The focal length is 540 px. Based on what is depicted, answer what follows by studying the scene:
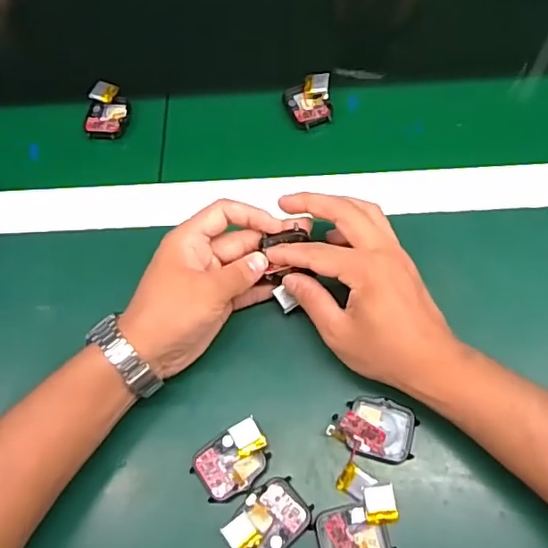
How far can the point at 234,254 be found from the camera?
0.38m

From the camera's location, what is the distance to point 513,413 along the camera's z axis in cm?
31.3

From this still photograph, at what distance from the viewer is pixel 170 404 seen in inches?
15.02

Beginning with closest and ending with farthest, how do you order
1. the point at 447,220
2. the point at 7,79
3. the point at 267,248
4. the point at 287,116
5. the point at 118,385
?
1. the point at 118,385
2. the point at 267,248
3. the point at 447,220
4. the point at 287,116
5. the point at 7,79

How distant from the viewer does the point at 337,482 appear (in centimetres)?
35.8

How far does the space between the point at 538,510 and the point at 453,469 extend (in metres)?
0.05

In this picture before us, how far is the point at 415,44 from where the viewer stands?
119.1 cm

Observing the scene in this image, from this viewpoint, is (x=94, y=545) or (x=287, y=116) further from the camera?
(x=287, y=116)

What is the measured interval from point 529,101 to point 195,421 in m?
0.39

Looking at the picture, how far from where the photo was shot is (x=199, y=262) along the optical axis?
14.46 inches

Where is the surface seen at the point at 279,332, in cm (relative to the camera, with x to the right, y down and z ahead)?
(0.4, 4.3, 40.3)

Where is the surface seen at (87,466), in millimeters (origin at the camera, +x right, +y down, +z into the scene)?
(-123, 127, 362)

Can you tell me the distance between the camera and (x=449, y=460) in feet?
1.18

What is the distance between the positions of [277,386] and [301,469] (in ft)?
0.19

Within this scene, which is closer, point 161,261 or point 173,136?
point 161,261

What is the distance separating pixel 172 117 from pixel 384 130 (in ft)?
0.63

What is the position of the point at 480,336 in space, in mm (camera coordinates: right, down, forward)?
(147, 45, 384)

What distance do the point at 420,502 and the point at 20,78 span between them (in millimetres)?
963

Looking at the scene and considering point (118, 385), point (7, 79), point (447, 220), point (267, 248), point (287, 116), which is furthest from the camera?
point (7, 79)

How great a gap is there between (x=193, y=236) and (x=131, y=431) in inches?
5.47

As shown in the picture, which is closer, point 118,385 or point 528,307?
point 118,385

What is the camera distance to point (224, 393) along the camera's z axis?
1.283ft

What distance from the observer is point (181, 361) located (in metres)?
0.37
